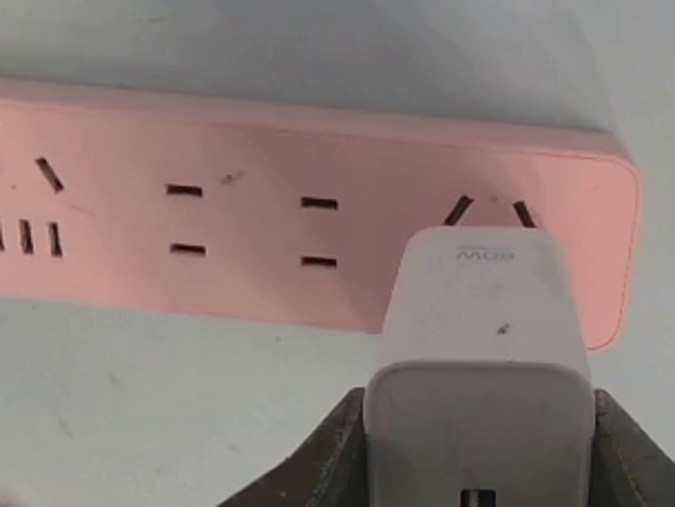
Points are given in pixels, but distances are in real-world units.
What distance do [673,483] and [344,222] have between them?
10.0cm

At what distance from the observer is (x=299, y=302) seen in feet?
0.624

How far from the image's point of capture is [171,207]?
187 mm

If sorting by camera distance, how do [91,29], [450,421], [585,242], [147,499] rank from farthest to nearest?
[147,499]
[91,29]
[585,242]
[450,421]

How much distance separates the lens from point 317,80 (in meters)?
0.200

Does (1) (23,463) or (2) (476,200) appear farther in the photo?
(1) (23,463)

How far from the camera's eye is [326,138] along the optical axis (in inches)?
6.99

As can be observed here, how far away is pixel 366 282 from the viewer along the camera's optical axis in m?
0.186

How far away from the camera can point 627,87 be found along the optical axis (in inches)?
7.27

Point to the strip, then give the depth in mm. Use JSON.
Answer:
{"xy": [193, 233], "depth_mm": 189}

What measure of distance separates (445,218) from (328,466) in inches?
3.18

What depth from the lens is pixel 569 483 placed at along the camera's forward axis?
0.373 feet

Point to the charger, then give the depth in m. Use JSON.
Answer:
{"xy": [481, 466], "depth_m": 0.115}

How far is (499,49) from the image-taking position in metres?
0.188

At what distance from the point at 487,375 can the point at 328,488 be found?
26 mm

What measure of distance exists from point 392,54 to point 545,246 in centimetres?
6.4

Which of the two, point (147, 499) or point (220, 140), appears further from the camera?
point (147, 499)

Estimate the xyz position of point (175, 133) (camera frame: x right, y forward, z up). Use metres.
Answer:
(-0.031, 0.183, 0.024)

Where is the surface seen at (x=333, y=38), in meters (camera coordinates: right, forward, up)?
(0.000, 0.196, 0.047)
